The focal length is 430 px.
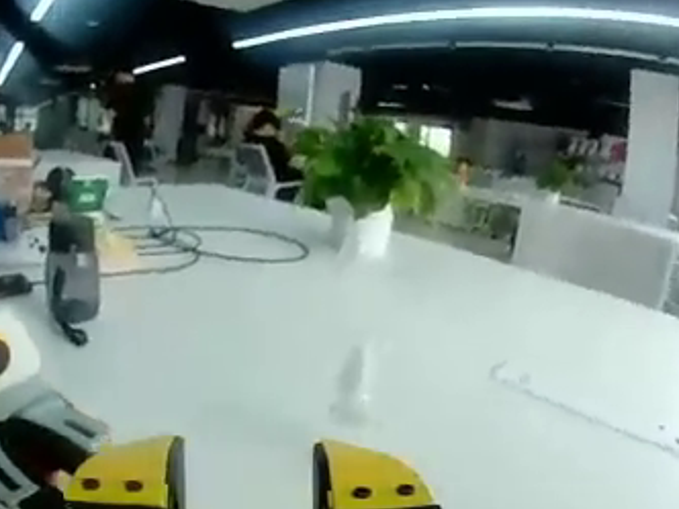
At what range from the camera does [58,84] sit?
4.349 meters

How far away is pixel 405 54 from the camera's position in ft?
16.843

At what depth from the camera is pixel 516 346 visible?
0.619 m

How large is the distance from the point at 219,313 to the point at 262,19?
475.2 centimetres

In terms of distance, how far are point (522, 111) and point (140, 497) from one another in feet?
18.338

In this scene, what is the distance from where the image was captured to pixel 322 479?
0.304ft

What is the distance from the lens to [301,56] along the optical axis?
17.558 ft

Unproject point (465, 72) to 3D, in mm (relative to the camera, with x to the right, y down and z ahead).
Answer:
(1646, -2226, 4951)

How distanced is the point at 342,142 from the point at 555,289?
0.615 meters

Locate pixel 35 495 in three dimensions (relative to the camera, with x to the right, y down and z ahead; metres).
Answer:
(-0.141, 0.123, 0.149)

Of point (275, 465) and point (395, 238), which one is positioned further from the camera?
point (395, 238)

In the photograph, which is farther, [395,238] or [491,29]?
[491,29]

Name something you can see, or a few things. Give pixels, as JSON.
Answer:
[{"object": "clear cover", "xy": [354, 383]}]

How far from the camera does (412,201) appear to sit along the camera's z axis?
3.019 ft

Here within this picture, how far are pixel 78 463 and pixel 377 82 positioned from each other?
18.742ft

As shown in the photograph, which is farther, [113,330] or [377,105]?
[377,105]

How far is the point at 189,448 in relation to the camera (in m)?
0.318

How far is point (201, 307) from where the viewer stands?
0.613 metres
